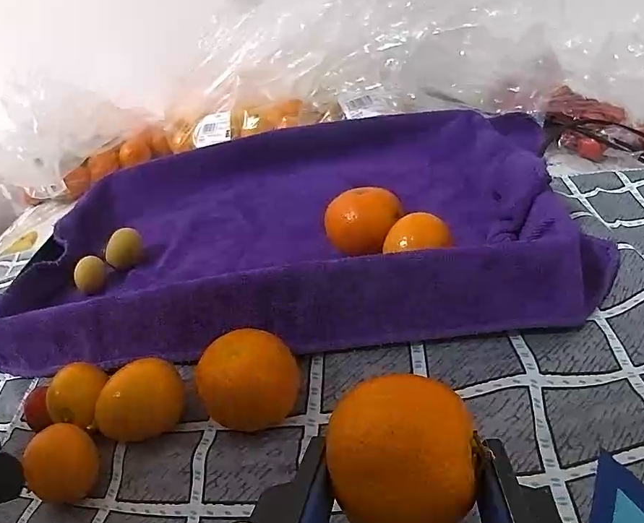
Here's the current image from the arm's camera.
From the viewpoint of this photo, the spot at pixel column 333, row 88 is 40.2 centimetres away.
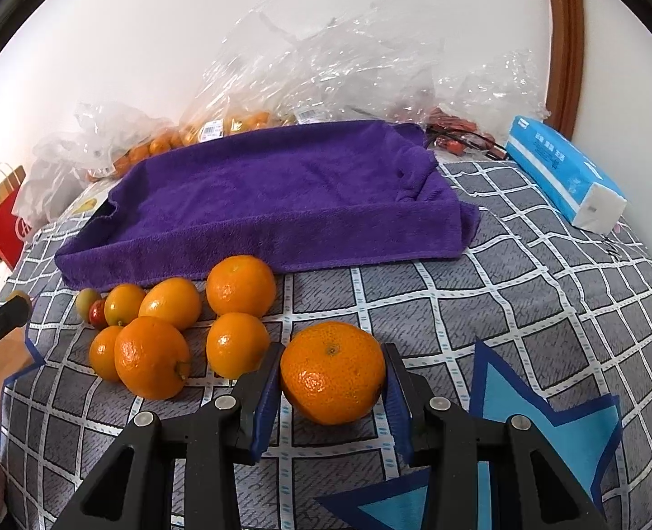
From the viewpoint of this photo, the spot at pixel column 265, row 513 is 7.5 centimetres away.
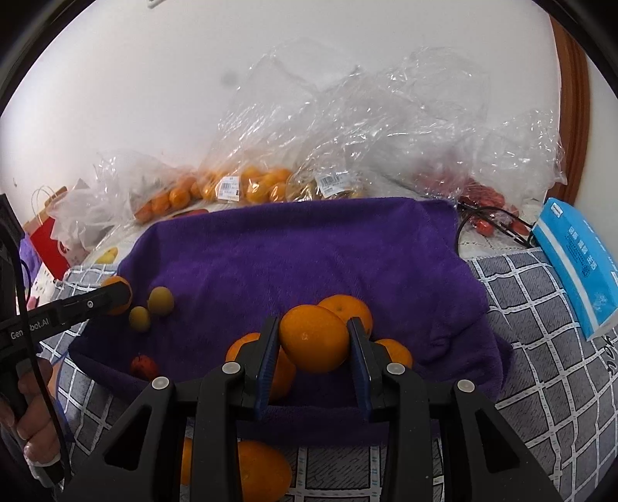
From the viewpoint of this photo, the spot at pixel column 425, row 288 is 17.7 centimetres away.
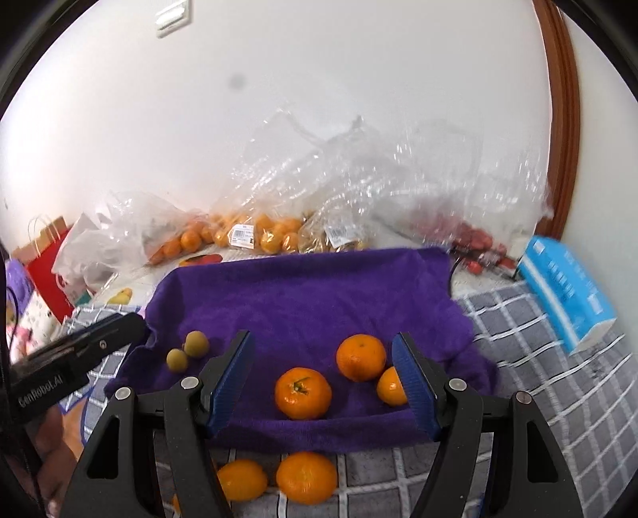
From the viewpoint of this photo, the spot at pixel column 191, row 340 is 21.2 centimetres away.
